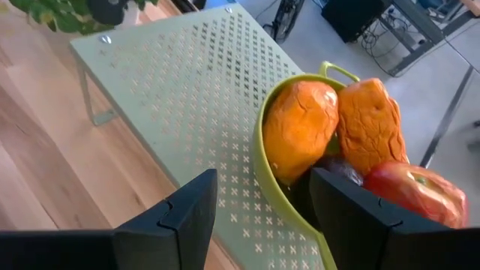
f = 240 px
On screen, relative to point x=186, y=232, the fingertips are higher.
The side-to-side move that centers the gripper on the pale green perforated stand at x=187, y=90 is 7.0 centimeters to the left.
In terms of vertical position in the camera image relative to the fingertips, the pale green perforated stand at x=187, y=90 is further up.
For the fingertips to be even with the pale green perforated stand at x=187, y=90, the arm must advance 15.1 centimeters.
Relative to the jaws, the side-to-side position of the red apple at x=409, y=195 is 8.1 centimeters to the right.
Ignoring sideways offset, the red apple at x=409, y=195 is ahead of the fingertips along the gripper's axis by 1.8 centimeters.
